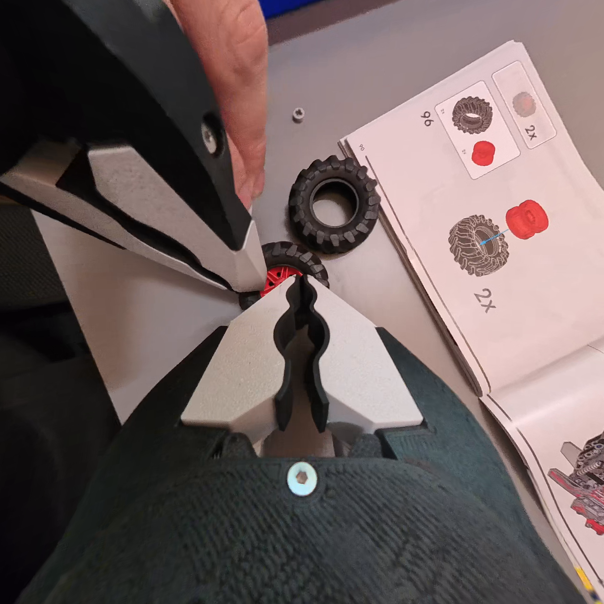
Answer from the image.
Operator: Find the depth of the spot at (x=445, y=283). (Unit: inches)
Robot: 6.5 in.
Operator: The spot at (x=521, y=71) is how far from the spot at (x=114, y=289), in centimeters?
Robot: They're about 30.7 cm apart.
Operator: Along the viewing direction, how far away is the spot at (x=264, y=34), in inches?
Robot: I'd estimate 2.4 in.
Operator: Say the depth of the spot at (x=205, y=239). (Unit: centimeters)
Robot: 8.3 cm from the camera.
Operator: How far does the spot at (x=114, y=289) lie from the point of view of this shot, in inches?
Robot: Somewhere near 7.1 in.
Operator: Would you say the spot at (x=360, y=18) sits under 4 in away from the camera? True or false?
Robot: false
